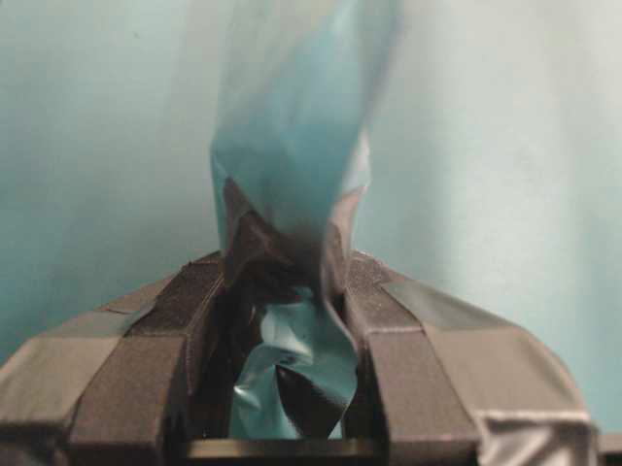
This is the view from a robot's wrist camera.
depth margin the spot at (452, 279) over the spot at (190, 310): 7.4 centimeters
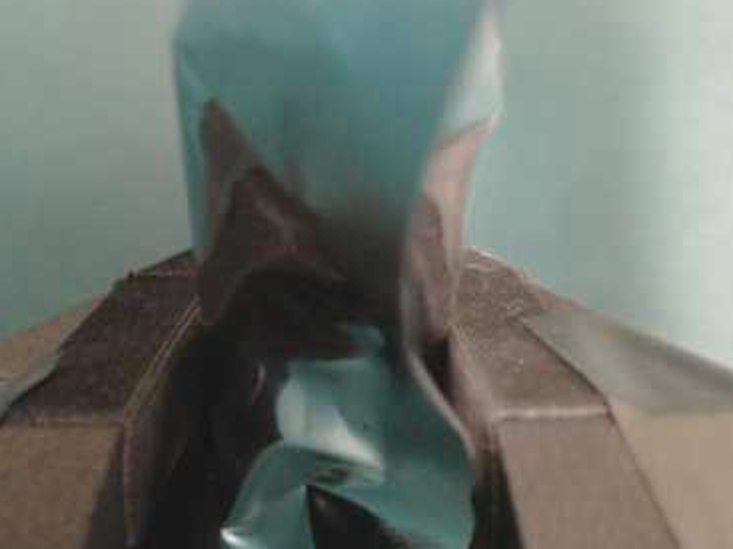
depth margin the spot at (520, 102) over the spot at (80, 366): 8.2 centimeters
